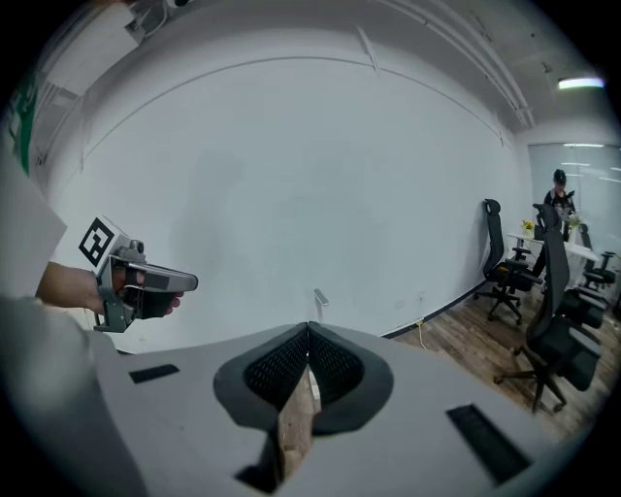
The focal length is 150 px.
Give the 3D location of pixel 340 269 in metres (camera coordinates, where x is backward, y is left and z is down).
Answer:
(-0.831, -0.162, 0.110)

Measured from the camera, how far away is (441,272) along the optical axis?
3.218ft

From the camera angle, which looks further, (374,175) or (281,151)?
(374,175)

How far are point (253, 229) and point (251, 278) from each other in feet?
0.872

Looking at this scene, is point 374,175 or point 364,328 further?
point 364,328

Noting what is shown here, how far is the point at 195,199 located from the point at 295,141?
0.594 m

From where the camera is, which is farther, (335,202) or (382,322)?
(382,322)

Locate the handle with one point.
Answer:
(317, 297)

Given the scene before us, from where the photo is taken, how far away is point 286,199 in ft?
2.303

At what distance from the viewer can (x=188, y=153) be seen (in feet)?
1.815

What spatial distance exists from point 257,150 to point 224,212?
34.9 centimetres

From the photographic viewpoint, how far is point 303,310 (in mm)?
856

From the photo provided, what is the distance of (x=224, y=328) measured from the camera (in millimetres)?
805

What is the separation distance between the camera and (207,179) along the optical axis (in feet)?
2.000

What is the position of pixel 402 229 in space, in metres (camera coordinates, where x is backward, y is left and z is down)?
(-0.836, -0.569, -0.131)

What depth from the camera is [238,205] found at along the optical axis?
67.1 cm

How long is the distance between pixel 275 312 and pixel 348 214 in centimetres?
71.0

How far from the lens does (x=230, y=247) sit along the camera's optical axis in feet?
2.329
